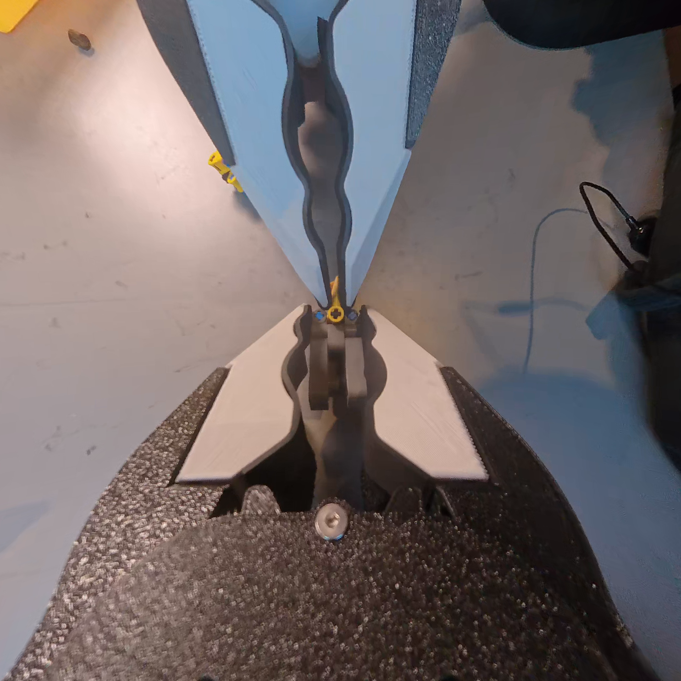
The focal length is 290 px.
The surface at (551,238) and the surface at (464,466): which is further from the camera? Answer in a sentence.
Comparing how far the surface at (551,238) and the surface at (464,466) are from the camera, the farther is the surface at (551,238).
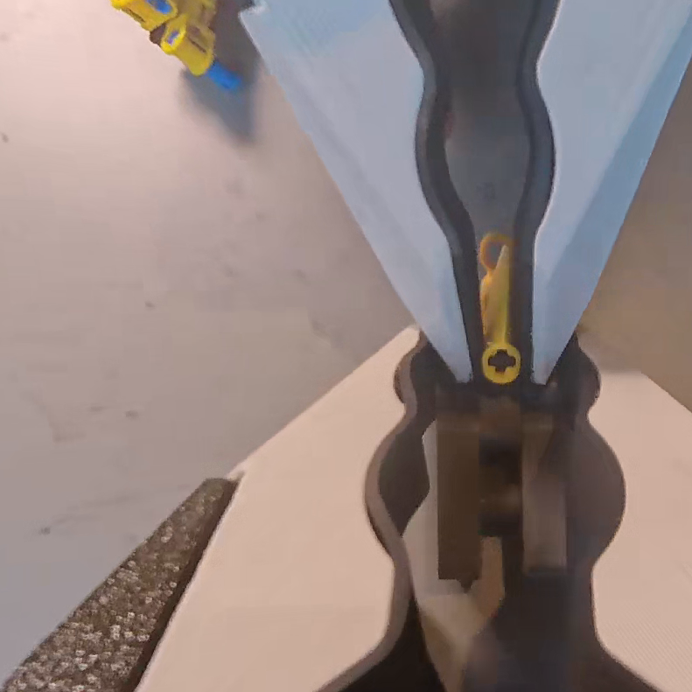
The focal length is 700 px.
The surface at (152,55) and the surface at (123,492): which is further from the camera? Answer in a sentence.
Comparing how far the surface at (152,55) and the surface at (123,492) are from the camera, the farther is the surface at (152,55).
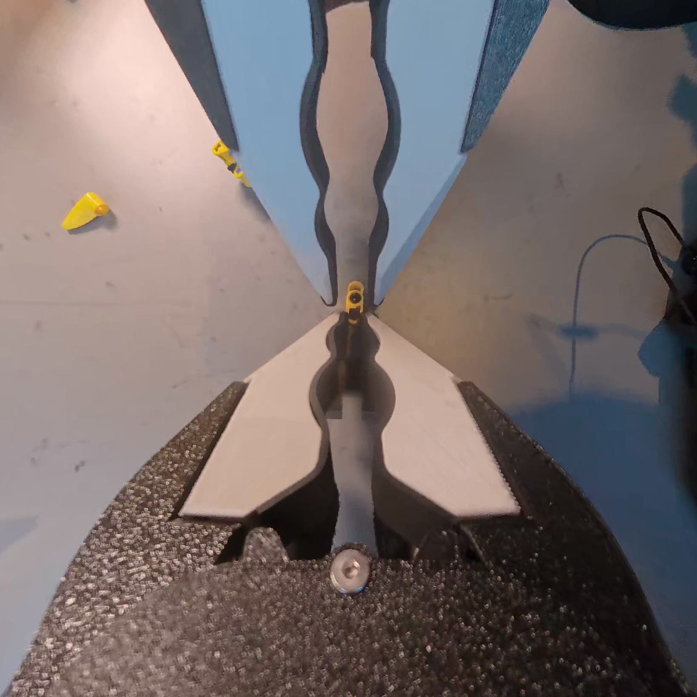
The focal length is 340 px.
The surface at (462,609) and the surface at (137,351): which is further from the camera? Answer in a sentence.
Comparing how far the surface at (462,609) and the surface at (137,351) are from the camera, the farther is the surface at (137,351).
